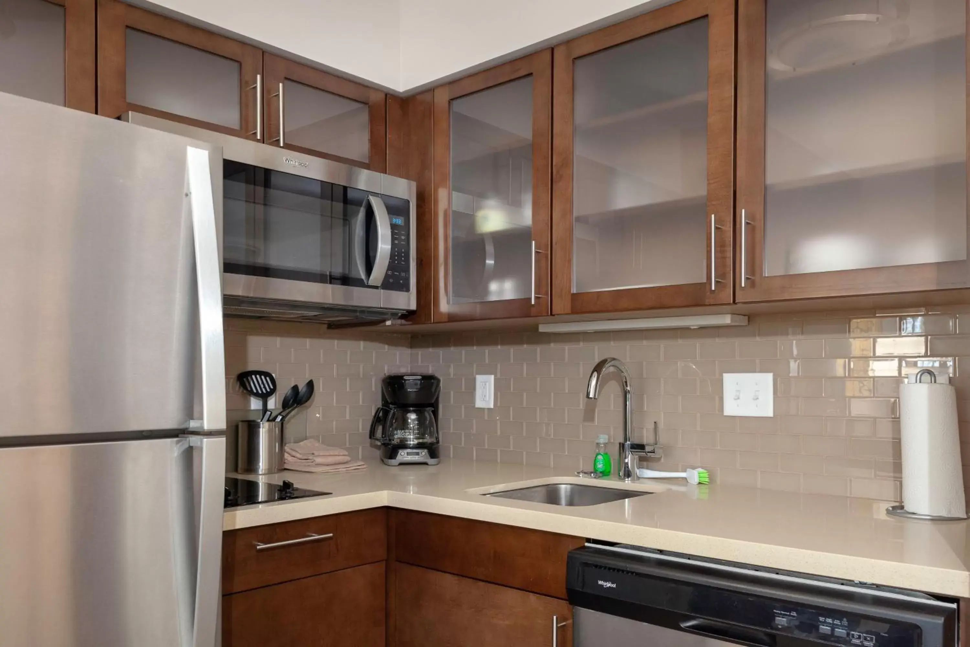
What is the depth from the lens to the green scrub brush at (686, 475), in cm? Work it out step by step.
Edge pixels: (637, 476), (709, 476)
True size across the line of sight ≈ 20.2 cm
Apparent size = 709 − 637 = 72 px
Focal length ≈ 780 px
Depth = focal length × true size / apparent size = 780 × 20.2 / 72 = 218.8 cm
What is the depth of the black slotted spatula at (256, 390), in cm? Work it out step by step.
Edge pixels: (238, 373), (269, 420)
True size across the line of sight ≈ 18.3 cm
Apparent size = √((269 − 238)² + (420 − 373)²) = 56 px
Depth = focal length × true size / apparent size = 780 × 18.3 / 56 = 254.9 cm
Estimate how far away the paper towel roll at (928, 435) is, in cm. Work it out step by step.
Edge pixels: (929, 369), (934, 517)
True size across the line of sight ≈ 31.8 cm
Apparent size = √((934 − 929)² + (517 − 369)²) = 148 px
Depth = focal length × true size / apparent size = 780 × 31.8 / 148 = 167.6 cm
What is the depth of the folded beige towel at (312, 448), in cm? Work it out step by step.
Edge pixels: (285, 453), (343, 449)
True size across the line of sight ≈ 18.8 cm
Apparent size = √((343 − 285)² + (453 − 449)²) = 58 px
Depth = focal length × true size / apparent size = 780 × 18.8 / 58 = 252.8 cm
